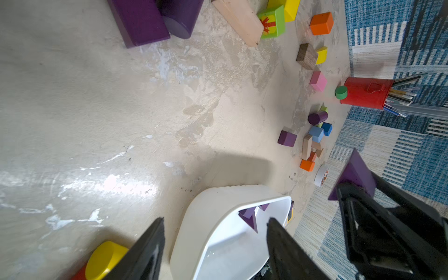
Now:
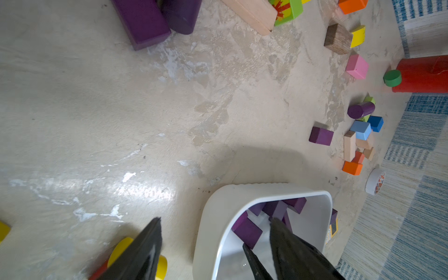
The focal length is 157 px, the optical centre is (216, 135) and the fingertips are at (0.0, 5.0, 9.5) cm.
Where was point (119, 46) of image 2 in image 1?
[110, 42]
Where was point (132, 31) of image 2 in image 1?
[129, 30]
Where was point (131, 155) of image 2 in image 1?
[116, 157]
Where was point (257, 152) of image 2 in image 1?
[235, 153]
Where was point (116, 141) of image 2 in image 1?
[100, 143]
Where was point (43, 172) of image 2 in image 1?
[10, 178]
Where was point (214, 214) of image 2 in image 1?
[200, 215]
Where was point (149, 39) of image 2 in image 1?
[148, 40]
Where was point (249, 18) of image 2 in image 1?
[240, 29]
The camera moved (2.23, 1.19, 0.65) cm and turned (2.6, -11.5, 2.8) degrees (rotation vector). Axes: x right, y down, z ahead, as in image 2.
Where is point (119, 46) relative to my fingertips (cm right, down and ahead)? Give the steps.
In image 1: (110, 42)
Lens distortion: small
Corrected for the turn = (110, 42) rotated by (-2.6, 11.5, -2.8) degrees = (149, 64)
Disparity in x = 149 − 119 = 30 px
Pixels from centre = 149 − 216 = -67 px
Depth = (focal length × move right − pixels from centre × move ahead) ÷ disparity = (157 × 2.23 − (-67) × 0.65) ÷ 30 = (350.11 − (-43.55)) ÷ 30 = 393.66 ÷ 30 = 13.1 cm
Right of the camera ≈ -8.1 cm
Down from the camera ≈ -7.0 cm
Offset = (right, down, depth) − fingertips = (-8.1, -7.0, 13.1) − (0.0, 5.0, 9.5) = (-8.1, -12.0, 3.6) cm
Would closing now pinch that exact spot? no
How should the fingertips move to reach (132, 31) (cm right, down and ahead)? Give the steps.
In image 1: (129, 30)
Lens distortion: small
Corrected for the turn = (129, 30) rotated by (-2.6, 11.5, -2.8) degrees = (164, 51)
Disparity in x = 164 − 132 = 32 px
Pixels from centre = 164 − 216 = -52 px
Depth = (focal length × move right − pixels from centre × move ahead) ÷ disparity = (157 × 2.23 − (-52) × 0.65) ÷ 32 = (350.11 − (-33.8)) ÷ 32 = 383.91 ÷ 32 = 12.0 cm
Right of the camera ≈ -6.4 cm
Down from the camera ≈ -7.5 cm
Offset = (right, down, depth) − fingertips = (-6.4, -7.5, 12.0) − (0.0, 5.0, 9.5) = (-6.4, -12.5, 2.5) cm
Would closing now pinch that exact spot? no
